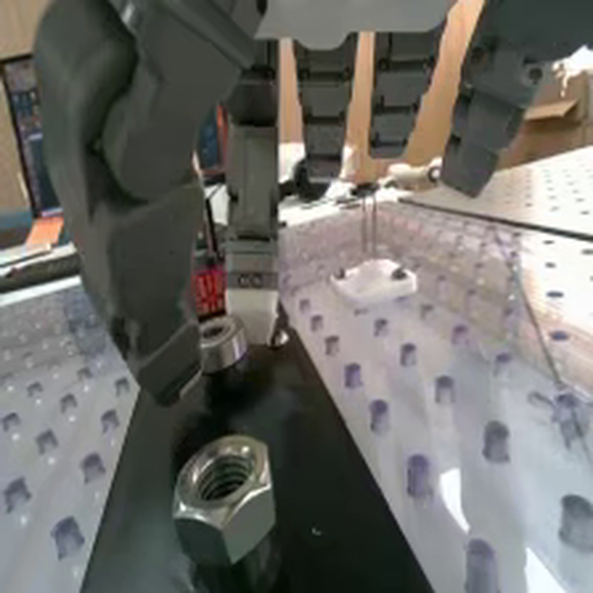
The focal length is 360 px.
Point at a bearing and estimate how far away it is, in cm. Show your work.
Location: (223, 342)
Opposite edges: (222, 316), (225, 366)
Span in the image = sqrt((225 - 222)^2 + (366 - 316)^2) = 50 px
True span ≈ 1.9 cm
Depth = focal length * true span / span in the image = 360 * 1.9 / 50 = 13.7 cm
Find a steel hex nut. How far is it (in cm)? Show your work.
Location: (228, 499)
Opposite edges: (176, 500), (273, 500)
Span in the image = 273 - 176 = 97 px
True span ≈ 1.8 cm
Depth = focal length * true span / span in the image = 360 * 1.8 / 97 = 6.7 cm
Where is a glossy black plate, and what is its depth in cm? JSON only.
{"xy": [311, 509], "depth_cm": 8.3}
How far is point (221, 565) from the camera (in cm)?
6.5
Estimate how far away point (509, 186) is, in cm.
37.8
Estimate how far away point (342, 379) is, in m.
0.139
